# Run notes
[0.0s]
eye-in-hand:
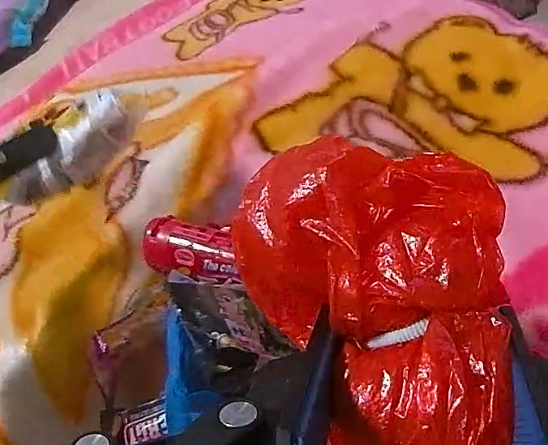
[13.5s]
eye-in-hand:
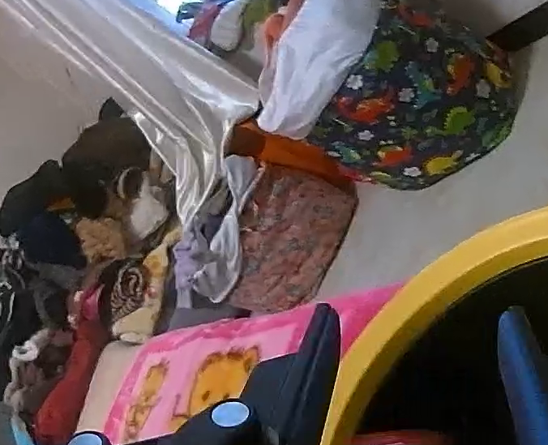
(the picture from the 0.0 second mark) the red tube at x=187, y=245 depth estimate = 0.239 m
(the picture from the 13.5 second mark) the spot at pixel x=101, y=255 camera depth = 1.868 m
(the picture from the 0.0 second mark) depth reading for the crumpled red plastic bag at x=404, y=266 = 0.100 m
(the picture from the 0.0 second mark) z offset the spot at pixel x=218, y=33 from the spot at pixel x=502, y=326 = 0.450 m
